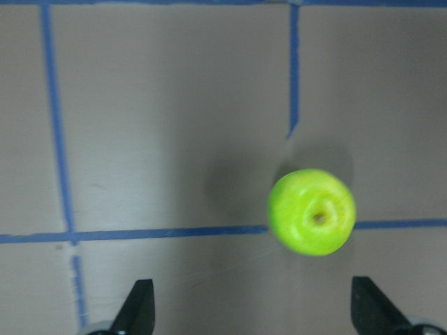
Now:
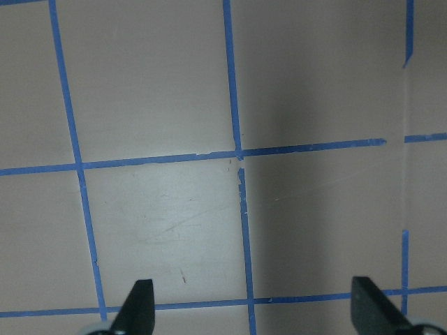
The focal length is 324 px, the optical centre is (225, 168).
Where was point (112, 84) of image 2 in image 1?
out of view
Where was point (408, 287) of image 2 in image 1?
out of view
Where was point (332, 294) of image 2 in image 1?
out of view
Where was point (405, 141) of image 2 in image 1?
hidden
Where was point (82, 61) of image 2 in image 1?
out of view
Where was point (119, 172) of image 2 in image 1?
out of view
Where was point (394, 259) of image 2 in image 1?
out of view
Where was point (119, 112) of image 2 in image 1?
out of view
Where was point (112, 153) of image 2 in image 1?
out of view
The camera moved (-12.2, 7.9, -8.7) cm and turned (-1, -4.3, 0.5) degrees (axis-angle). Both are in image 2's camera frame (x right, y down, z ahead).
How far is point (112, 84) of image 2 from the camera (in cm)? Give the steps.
Same point in image 1: out of view, so can't triangulate
Depth by eye: about 45.6 cm
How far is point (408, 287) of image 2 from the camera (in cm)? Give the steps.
Same point in image 1: out of view, so can't triangulate
Depth by eye: about 50.2 cm
